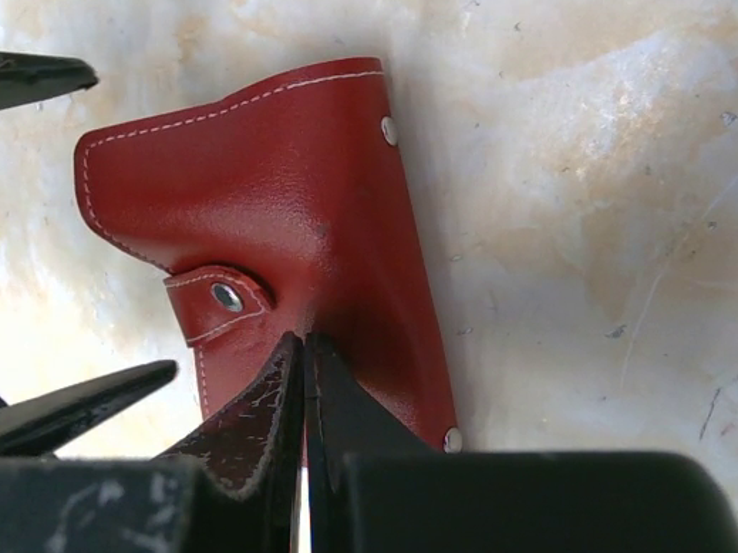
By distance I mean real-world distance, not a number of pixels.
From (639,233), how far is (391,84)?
6.1cm

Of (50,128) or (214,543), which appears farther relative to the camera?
(50,128)

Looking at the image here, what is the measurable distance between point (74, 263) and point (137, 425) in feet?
0.222

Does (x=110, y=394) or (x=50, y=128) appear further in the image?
(x=50, y=128)

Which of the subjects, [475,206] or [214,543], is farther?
[475,206]

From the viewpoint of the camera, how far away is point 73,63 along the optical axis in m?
0.154

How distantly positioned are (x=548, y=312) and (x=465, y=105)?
0.154 feet

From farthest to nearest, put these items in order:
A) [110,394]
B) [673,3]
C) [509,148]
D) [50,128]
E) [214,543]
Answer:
[50,128]
[110,394]
[509,148]
[673,3]
[214,543]

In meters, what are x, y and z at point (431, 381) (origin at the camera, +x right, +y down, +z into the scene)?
(0.014, 0.024, 0.143)

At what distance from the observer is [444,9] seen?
12.7 centimetres

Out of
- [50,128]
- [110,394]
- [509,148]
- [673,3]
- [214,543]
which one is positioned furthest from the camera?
[50,128]

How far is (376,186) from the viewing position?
0.427 ft

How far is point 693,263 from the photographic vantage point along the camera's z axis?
4.56 inches

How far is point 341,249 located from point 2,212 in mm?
194

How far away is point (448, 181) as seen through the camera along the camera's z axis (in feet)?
0.450

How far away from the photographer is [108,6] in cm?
18.2

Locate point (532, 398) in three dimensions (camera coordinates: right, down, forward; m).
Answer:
(0.036, 0.027, 0.141)

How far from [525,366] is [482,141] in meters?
0.050

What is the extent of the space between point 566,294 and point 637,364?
19 millimetres

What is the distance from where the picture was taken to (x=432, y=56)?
13.1 cm

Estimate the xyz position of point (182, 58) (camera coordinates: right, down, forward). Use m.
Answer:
(-0.054, -0.063, 0.171)

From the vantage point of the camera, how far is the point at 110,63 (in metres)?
0.188

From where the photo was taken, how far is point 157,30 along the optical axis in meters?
0.173
